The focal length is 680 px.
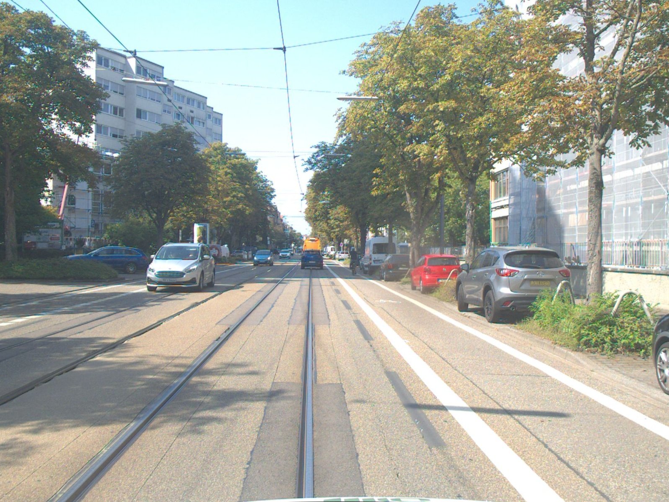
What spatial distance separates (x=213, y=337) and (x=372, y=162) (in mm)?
30157

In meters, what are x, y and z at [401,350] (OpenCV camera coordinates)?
(1.02, 1.44, 10.26)

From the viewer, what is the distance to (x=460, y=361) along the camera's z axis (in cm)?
950

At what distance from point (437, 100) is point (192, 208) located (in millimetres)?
50835

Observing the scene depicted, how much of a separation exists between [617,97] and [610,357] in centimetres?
416

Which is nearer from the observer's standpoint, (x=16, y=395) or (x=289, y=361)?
(x=16, y=395)

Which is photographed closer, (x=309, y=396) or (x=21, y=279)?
(x=309, y=396)

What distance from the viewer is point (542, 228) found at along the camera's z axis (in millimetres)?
46887

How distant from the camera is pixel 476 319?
15.8 meters

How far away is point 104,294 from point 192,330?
418 inches

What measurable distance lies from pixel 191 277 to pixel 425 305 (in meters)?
8.69

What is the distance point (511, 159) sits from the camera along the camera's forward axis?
65.3 feet

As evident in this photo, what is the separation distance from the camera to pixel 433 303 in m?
20.1

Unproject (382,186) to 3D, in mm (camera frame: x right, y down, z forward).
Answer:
(2554, -3238, 35768)

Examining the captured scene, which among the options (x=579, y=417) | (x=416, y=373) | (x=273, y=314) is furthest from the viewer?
(x=273, y=314)

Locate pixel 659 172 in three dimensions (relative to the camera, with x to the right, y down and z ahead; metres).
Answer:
(16.85, -3.85, 34.79)

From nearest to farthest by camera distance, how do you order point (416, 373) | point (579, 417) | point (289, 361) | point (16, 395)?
point (579, 417)
point (16, 395)
point (416, 373)
point (289, 361)

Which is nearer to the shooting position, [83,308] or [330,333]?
[330,333]

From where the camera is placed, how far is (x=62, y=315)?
15.0 metres

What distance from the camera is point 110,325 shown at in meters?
12.9

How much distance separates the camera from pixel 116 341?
10.9 metres

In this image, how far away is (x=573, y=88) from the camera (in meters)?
11.5

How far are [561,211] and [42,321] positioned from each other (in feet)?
122
